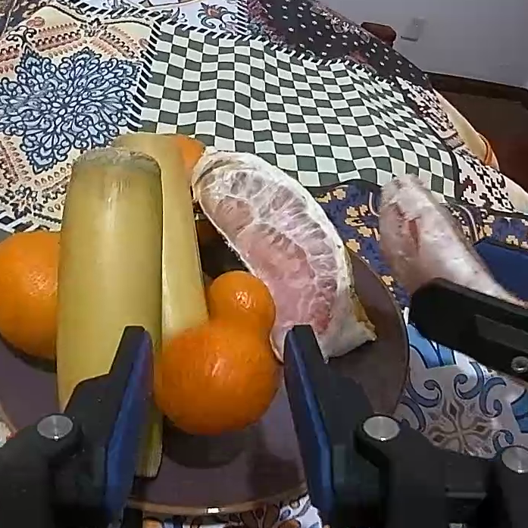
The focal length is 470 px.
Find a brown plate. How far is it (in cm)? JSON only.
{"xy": [257, 473], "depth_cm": 15.0}
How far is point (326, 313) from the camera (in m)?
0.207
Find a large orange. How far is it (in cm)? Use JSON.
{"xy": [21, 268], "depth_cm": 17.2}
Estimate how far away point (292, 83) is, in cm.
41.4
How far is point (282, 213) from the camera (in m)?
0.221
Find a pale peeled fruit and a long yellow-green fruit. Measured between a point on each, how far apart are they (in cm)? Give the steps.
Pale peeled fruit: at (273, 223), depth ~ 22.0 cm
Long yellow-green fruit: at (109, 268), depth ~ 15.1 cm
Difference in the image plane ~ 6.3 cm
Depth difference = 22.0 - 15.1 = 6.9 cm
Total distance = sqrt(difference in the image plane**2 + depth difference**2) = sqrt(6.3**2 + 6.9**2) = 9.3 cm
